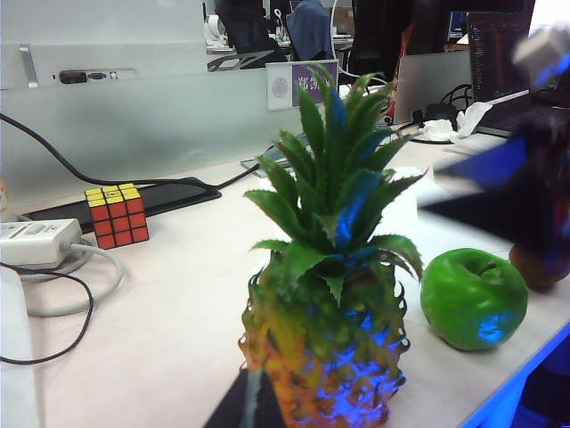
Question: Is the surface at column 129, row 151 at less than 0.3 m from the camera?
A: No B: Yes
Answer: A

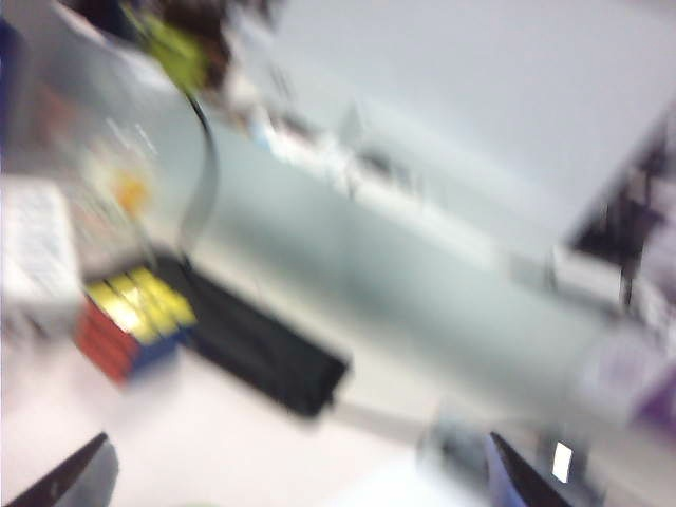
Question: Is the surface at column 188, row 117 at less than 1.2 m from the camera?
A: Yes B: No
Answer: A

